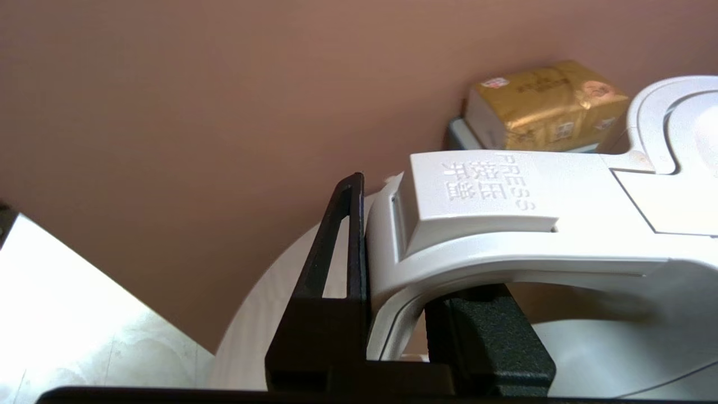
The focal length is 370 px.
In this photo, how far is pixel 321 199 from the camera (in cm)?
55.1

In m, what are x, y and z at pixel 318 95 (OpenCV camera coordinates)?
(-0.050, -0.129, 0.425)

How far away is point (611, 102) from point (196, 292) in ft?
2.173

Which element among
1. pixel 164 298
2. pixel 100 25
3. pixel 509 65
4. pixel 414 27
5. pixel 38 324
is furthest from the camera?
pixel 38 324

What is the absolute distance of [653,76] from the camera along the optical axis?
530 mm

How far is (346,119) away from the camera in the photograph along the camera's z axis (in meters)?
0.458

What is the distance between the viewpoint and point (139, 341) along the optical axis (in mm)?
1276

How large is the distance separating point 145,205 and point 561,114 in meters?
0.516

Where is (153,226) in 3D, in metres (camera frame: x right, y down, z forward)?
(-0.294, 0.027, 0.515)

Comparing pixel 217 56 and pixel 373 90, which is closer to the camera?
pixel 217 56

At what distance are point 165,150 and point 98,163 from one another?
77mm

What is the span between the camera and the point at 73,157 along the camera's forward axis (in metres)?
0.411

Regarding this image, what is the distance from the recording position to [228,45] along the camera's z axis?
0.361 meters

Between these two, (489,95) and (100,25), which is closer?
(100,25)

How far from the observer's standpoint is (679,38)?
0.490 metres

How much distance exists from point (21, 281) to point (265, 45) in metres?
1.817

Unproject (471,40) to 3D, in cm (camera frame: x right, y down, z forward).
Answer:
(12.4, -19.1, 41.8)

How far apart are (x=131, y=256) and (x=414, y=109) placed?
18.35 inches

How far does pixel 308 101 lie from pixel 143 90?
0.559 ft

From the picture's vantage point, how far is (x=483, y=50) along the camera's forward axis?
0.432 m

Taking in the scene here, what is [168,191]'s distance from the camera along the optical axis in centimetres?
47.6

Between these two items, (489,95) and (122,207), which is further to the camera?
(122,207)

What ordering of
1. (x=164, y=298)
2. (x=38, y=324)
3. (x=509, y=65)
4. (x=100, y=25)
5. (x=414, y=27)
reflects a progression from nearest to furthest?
1. (x=100, y=25)
2. (x=414, y=27)
3. (x=509, y=65)
4. (x=164, y=298)
5. (x=38, y=324)
